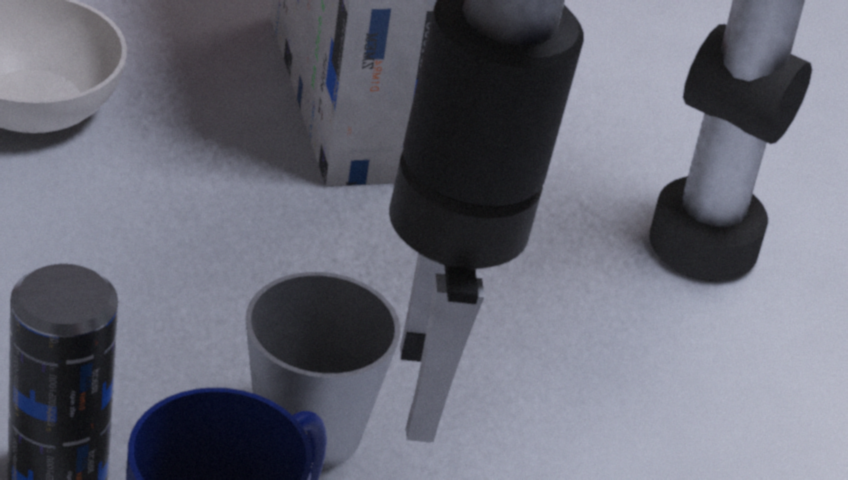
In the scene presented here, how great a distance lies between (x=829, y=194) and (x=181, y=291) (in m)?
0.44

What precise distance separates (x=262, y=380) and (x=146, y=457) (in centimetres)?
10.5

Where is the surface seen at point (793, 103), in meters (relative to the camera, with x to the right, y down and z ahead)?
(0.219, -0.081, 1.345)

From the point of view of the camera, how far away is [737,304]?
4.574 feet

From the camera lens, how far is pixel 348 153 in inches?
55.71

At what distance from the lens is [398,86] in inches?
54.71

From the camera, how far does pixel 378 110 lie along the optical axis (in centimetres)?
139.8

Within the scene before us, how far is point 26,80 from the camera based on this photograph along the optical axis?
1468 millimetres

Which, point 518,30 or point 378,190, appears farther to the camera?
point 378,190

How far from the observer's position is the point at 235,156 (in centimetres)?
144.2

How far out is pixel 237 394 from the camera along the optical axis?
1.12 metres

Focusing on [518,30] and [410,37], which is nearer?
[518,30]

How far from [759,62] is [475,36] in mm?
417

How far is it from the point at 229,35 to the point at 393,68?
201 millimetres

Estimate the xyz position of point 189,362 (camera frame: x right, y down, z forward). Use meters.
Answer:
(-0.133, 0.070, 1.293)

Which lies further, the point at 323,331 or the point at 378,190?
the point at 378,190

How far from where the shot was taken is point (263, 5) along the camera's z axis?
157.4cm

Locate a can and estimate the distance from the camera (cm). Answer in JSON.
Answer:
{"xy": [61, 374], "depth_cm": 112.5}
